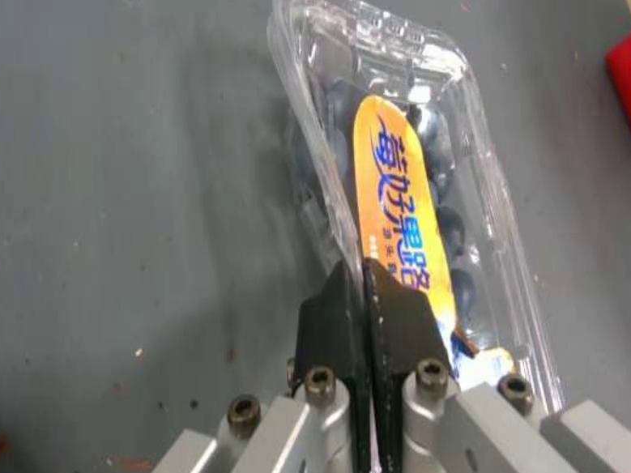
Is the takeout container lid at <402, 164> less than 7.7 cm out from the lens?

no

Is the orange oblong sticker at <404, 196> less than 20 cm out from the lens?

yes

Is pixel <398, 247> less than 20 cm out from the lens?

yes

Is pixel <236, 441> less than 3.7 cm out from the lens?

no

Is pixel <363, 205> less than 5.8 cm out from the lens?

no

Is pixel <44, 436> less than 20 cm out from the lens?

yes

